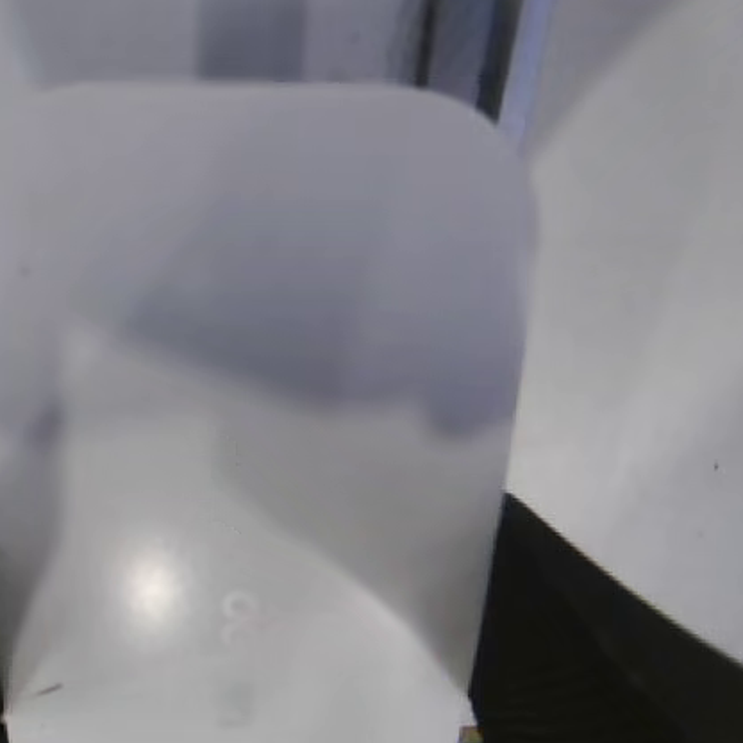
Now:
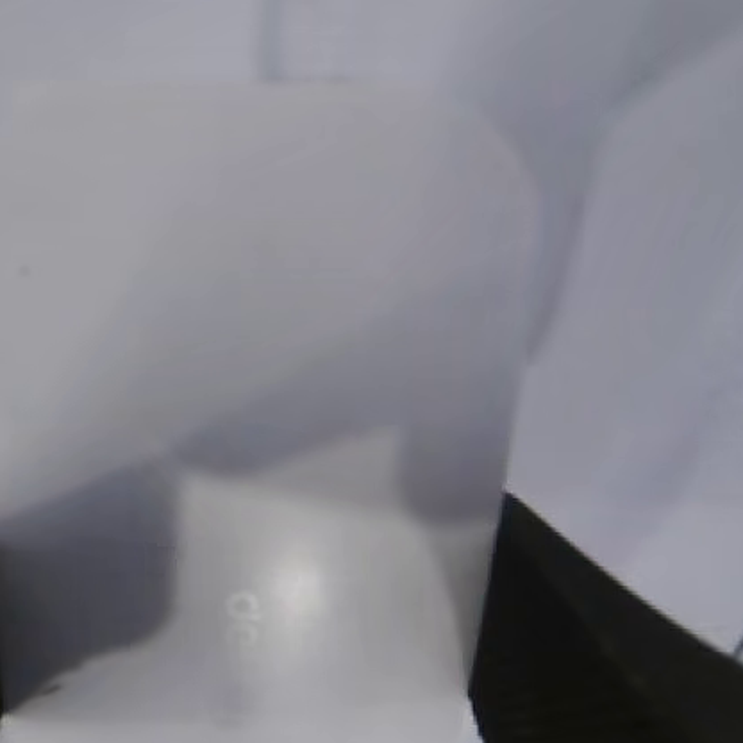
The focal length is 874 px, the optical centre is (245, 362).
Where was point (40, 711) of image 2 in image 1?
moved
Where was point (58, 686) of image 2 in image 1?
moved
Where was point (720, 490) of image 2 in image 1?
out of view
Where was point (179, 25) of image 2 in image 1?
out of view
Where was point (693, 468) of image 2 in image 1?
out of view
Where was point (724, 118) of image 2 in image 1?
out of view
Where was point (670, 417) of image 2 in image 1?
out of view
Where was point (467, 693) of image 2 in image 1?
on the gripper
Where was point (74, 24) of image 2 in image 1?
out of view
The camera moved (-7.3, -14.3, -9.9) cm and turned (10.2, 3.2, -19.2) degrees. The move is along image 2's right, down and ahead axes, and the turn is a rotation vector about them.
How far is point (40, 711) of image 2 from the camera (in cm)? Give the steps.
Match in image 1: it moved, so can't triangulate
Depth ≈ 11.3 cm
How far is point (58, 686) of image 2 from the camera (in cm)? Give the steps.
Match in image 1: it moved, so can't triangulate
Depth ≈ 11.1 cm
